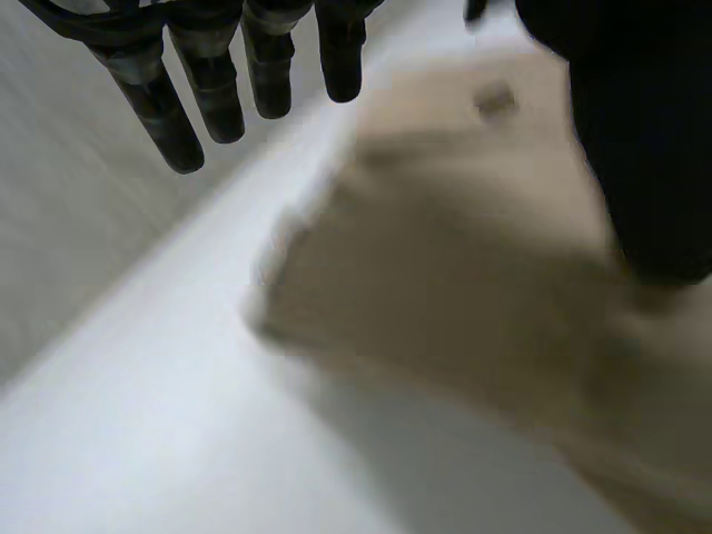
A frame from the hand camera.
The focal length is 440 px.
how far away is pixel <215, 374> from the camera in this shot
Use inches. 10.9 in
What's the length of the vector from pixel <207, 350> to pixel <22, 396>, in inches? 11.5 in
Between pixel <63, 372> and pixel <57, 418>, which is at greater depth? pixel <63, 372>
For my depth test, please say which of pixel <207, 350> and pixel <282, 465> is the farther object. pixel <207, 350>
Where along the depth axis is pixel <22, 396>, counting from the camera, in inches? 17.6 in
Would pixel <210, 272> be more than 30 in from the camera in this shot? nope
